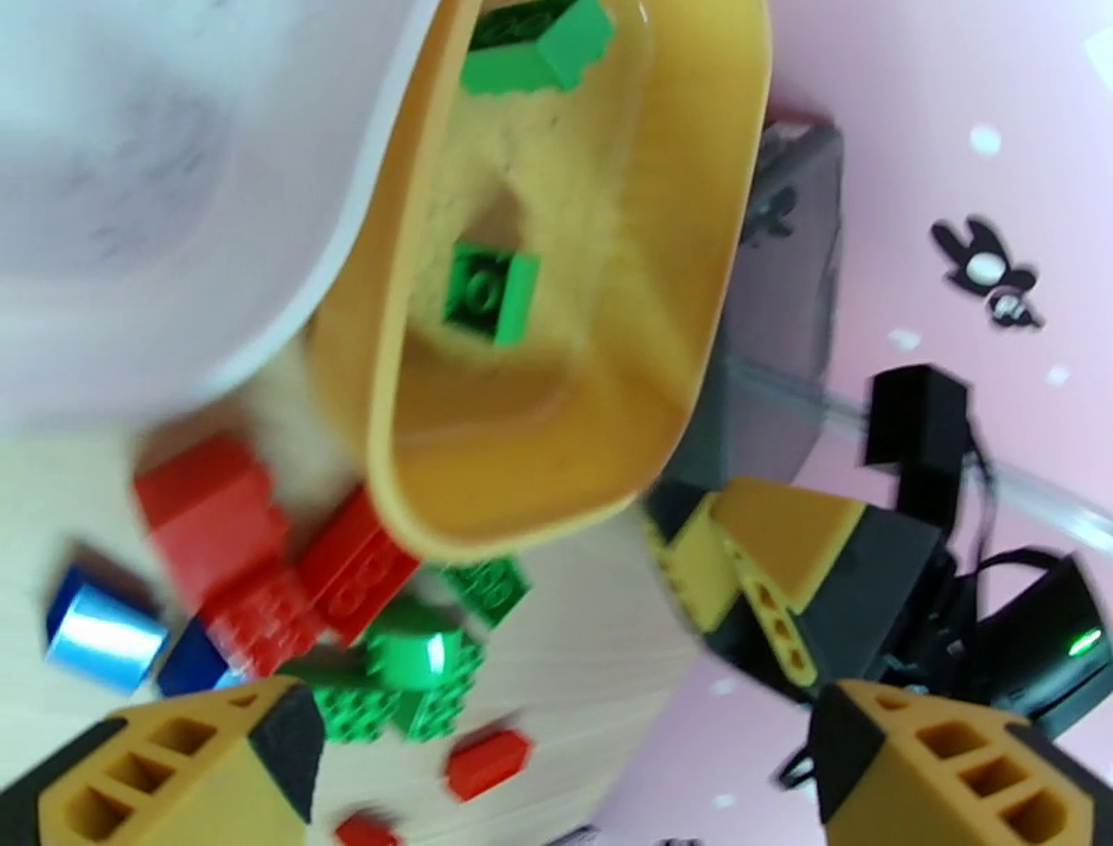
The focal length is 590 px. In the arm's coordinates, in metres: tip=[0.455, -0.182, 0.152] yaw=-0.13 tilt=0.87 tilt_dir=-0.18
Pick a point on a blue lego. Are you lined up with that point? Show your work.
Blue lego: pixel (102, 636)
Going straight down, the gripper lands at: (271, 477)
Error right in the image ≈ -0.074 m
Error up in the image ≈ -0.032 m
Image right, in the arm's axes = (cos(yaw), sin(yaw)) = (cos(-0.13), sin(-0.13)) = (0.992, -0.130)
Image up, in the arm's axes = (-sin(yaw), cos(yaw)) = (0.130, 0.992)
Move = error right × image right + error up × image up = -0.074 × (0.992, -0.130) + (-0.032) × (0.130, 0.992) = (-0.078, -0.022) m
Goal = tip + move = (0.455, -0.182) + (-0.078, -0.022) = (0.377, -0.204) m
Distance to move = √((-0.078)² + (-0.022)²) = 0.081 m
Lined up (within 0.02 m)? 0.081 ≥ 0.02, so no
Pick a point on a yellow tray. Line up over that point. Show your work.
Yellow tray: pixel (493, 451)
Going straight down, the gripper lands at: (271, 477)
Error right in the image ≈ 0.096 m
Error up in the image ≈ -0.038 m (measured parallel to the ground, though from here the point appears above the landing spot)
Image right, in the arm's axes = (cos(yaw), sin(yaw)) = (cos(-0.13), sin(-0.13)) = (0.992, -0.130)
Image up, in the arm's axes = (-sin(yaw), cos(yaw)) = (0.130, 0.992)
Move = error right × image right + error up × image up = 0.096 × (0.992, -0.130) + (-0.038) × (0.130, 0.992) = (0.090, -0.050) m
Goal = tip + move = (0.455, -0.182) + (0.090, -0.050) = (0.545, -0.232) m
Distance to move = √(0.090² + (-0.050)²) = 0.103 m
Already lined up (within 0.02 m)? 0.103 ≥ 0.02, so no
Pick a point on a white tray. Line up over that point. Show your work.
White tray: pixel (191, 145)
Going straight down, the gripper lands at: (271, 477)
Error right in the image ≈ -0.001 m
Error up in the image ≈ 0.097 m
Image right, in the arm's axes = (cos(yaw), sin(yaw)) = (cos(-0.13), sin(-0.13)) = (0.992, -0.130)
Image up, in the arm's axes = (-sin(yaw), cos(yaw)) = (0.130, 0.992)
Move = error right × image right + error up × image up = -0.001 × (0.992, -0.130) + 0.097 × (0.130, 0.992) = (0.012, 0.096) m
Goal = tip + move = (0.455, -0.182) + (0.012, 0.096) = (0.467, -0.086) m
Distance to move = √(0.012² + 0.096²) = 0.097 m
Already lined up (within 0.02 m)? 0.097 ≥ 0.02, so no
